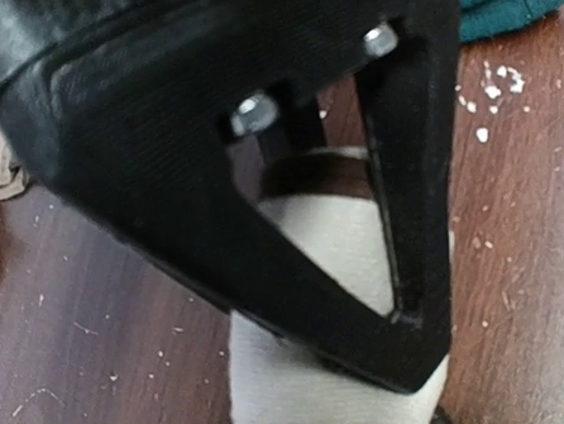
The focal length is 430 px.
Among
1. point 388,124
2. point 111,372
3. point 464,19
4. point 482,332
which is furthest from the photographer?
point 111,372

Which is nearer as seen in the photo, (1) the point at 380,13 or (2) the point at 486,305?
(1) the point at 380,13

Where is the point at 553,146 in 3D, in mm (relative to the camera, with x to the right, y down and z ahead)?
(72, -18, 96)

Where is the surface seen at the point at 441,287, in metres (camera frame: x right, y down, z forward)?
(0.028, 0.013, 0.070)

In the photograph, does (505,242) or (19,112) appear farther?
(505,242)

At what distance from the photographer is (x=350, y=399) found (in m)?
0.07

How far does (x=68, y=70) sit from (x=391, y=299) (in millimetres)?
58

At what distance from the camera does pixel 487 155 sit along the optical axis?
0.10 meters

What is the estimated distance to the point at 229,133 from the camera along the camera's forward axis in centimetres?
3.9

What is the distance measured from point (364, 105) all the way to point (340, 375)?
0.145ft

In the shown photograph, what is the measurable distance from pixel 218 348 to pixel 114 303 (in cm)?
5.5

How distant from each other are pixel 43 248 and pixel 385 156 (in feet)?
0.64

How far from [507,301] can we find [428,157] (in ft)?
0.18

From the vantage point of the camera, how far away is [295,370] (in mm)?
69

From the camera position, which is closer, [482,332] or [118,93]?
[118,93]

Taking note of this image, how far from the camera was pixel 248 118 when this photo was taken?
3.9 cm

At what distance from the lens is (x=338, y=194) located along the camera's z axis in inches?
2.78

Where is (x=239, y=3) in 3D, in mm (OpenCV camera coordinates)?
(-4, -18, 34)

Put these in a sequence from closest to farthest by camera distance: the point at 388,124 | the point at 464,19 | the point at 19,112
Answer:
1. the point at 19,112
2. the point at 388,124
3. the point at 464,19

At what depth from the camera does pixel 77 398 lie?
6.06 inches

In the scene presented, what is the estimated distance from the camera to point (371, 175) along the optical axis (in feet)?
0.23

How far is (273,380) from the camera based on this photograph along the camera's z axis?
0.231 feet

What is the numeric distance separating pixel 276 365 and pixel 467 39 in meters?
0.11
